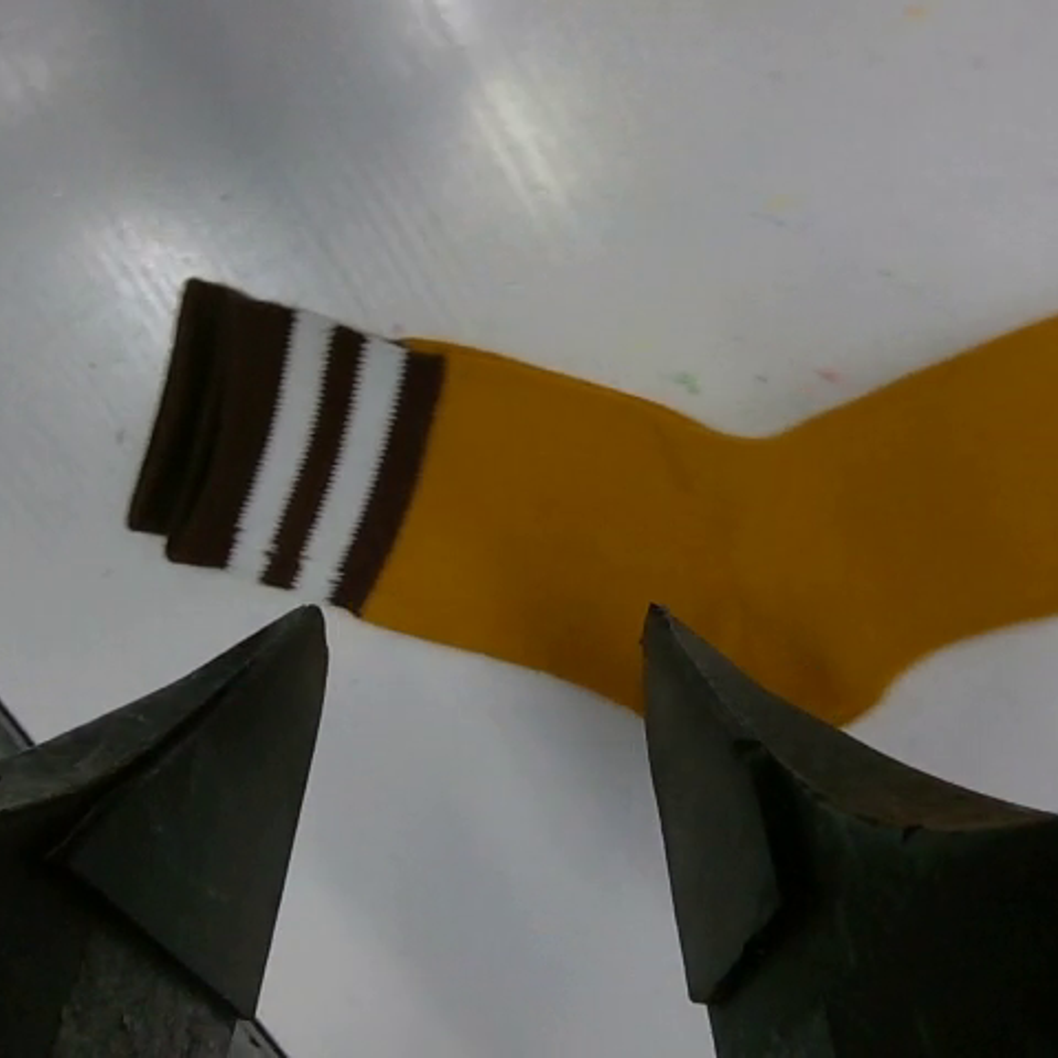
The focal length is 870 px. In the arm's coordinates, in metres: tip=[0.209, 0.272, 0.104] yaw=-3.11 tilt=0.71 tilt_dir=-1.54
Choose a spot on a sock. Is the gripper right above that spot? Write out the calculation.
Sock: at (481, 501)
Going straight down, the gripper lands at: (496, 536)
Offset right in the picture ≈ -0.005 m
Offset up in the picture ≈ 0.009 m
Picture right, in the arm's axes = (cos(yaw), sin(yaw)) = (cos(-3.11), sin(-3.11)) = (-1.000, -0.032)
Picture up, in the arm's axes = (-sin(yaw), cos(yaw)) = (0.032, -1.000)
Move = offset right · picture right + offset up · picture up = -0.005 · (-1.000, -0.032) + 0.009 · (0.032, -1.000) = (0.005, -0.009) m
New position = tip + move = (0.209, 0.272) + (0.005, -0.009) = (0.214, 0.263) m
Distance to move = √(0.005² + (-0.009)²) = 0.010 m
Lined up (within 0.02 m)? 0.010 < 0.02, so yes
